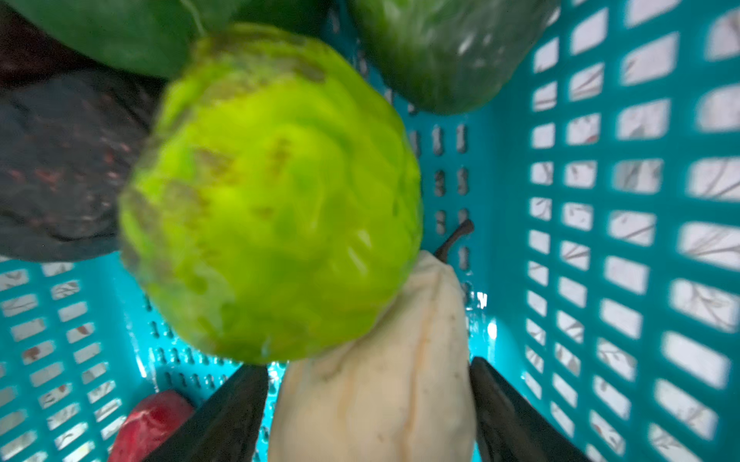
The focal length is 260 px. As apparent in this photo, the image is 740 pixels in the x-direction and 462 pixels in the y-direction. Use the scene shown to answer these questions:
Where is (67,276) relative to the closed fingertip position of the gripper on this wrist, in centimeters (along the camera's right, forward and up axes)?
(-14.8, 3.2, 2.8)

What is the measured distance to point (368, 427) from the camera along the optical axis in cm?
6.5

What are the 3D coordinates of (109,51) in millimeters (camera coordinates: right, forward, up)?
(-68, 68, 43)

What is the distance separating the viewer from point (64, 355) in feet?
0.412

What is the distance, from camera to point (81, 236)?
0.271 feet

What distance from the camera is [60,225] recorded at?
7.8 cm

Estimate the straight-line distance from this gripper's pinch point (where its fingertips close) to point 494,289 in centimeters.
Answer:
6.7

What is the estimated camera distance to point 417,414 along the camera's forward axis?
65 mm

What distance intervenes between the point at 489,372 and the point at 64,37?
147mm

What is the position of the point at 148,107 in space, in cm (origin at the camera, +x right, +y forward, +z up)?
(-6.7, 7.9, 3.4)

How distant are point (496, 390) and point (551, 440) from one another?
0.017m

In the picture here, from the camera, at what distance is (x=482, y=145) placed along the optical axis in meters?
0.103

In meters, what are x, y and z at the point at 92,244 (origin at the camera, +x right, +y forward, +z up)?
(-0.093, 0.087, -0.005)

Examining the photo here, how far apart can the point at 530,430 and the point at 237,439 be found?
3.23 inches

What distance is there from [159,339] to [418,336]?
0.498 ft

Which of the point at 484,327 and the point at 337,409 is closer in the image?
the point at 337,409

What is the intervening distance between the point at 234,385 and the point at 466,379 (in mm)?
69

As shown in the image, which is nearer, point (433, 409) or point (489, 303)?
point (433, 409)

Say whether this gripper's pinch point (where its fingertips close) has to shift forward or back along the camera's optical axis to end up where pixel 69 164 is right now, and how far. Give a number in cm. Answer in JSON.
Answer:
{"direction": "back", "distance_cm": 2.1}

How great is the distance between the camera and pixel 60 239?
8.1cm

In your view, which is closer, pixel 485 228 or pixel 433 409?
pixel 433 409

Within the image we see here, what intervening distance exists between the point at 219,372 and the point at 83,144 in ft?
0.387

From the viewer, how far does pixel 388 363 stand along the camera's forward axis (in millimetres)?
70

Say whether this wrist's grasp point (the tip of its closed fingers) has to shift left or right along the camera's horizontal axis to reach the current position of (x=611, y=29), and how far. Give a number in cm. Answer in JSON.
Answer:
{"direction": "right", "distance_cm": 5.4}

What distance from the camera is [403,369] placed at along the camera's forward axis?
0.069 metres
